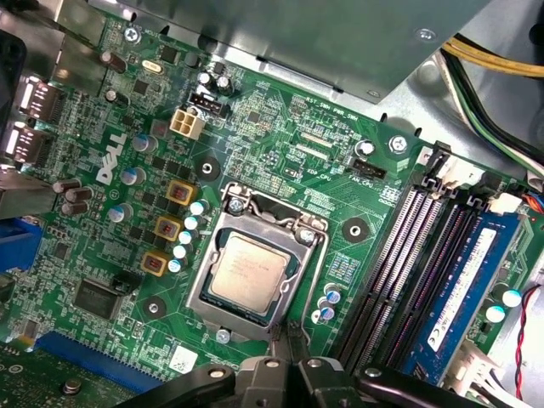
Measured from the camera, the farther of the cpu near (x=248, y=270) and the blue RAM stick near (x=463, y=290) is the cpu.
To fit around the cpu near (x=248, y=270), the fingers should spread 1 inch.
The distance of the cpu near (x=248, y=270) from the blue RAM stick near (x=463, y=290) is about 4 inches.
